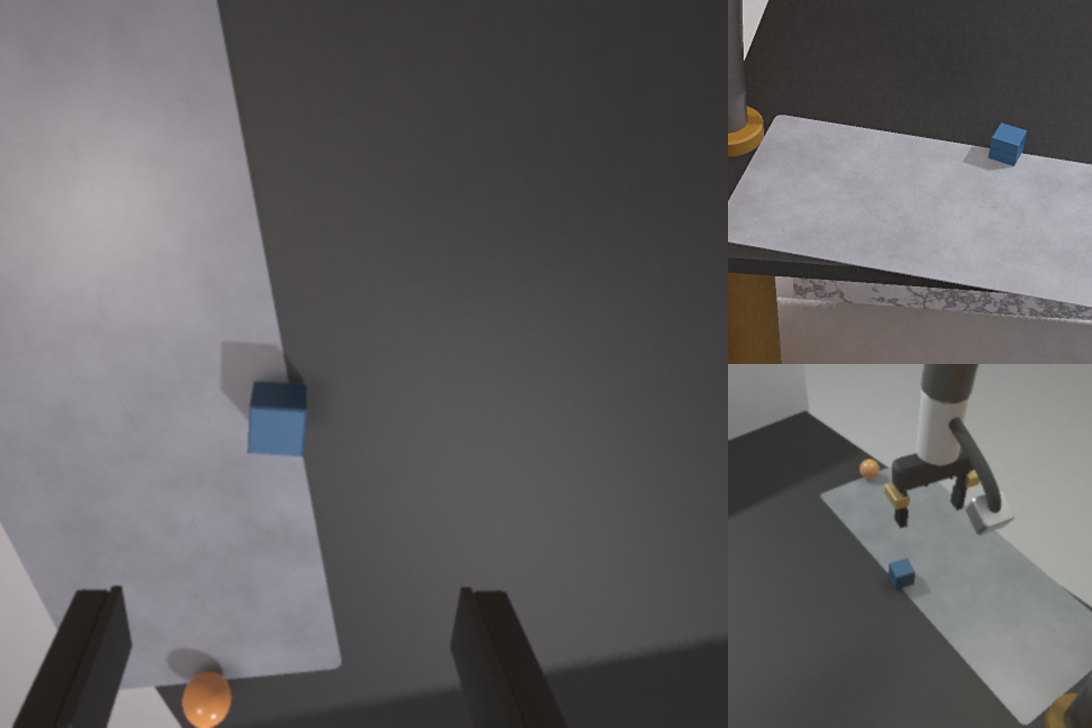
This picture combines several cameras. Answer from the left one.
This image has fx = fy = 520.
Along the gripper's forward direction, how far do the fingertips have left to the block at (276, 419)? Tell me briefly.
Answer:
Looking down the gripper's axis, the fingertips are behind the block at (276, 419) by 20.2 centimetres.
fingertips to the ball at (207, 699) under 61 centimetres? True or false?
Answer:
True.
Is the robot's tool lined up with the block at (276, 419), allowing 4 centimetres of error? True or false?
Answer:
False.
